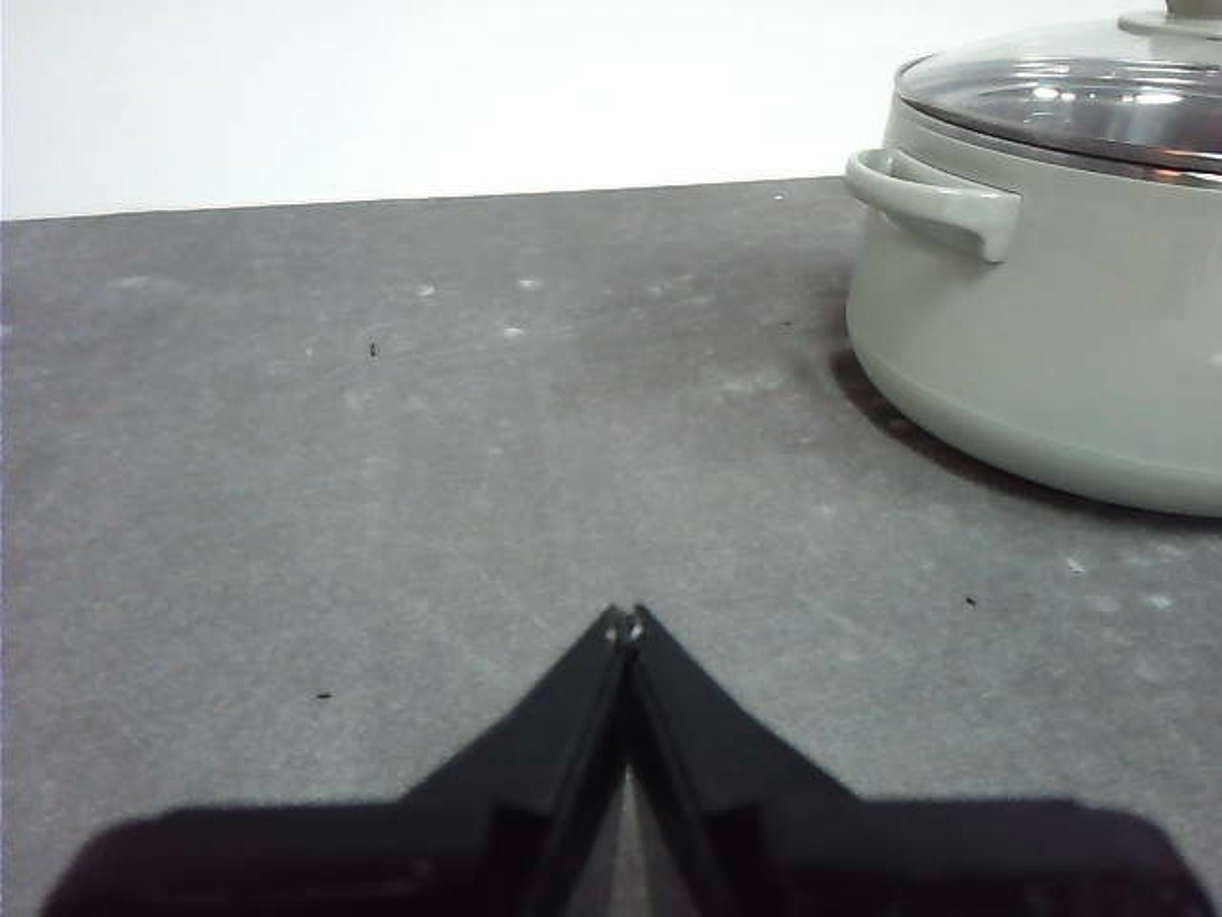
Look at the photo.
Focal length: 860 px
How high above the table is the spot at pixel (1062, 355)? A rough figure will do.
7 centimetres

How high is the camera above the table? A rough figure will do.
21 centimetres

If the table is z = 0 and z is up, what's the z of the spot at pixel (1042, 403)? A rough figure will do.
5 centimetres

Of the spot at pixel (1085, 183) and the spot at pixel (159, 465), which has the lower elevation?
the spot at pixel (159, 465)

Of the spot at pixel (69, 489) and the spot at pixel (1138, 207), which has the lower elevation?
the spot at pixel (69, 489)

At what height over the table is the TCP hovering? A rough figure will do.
11 centimetres

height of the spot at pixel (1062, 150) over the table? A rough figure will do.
14 centimetres

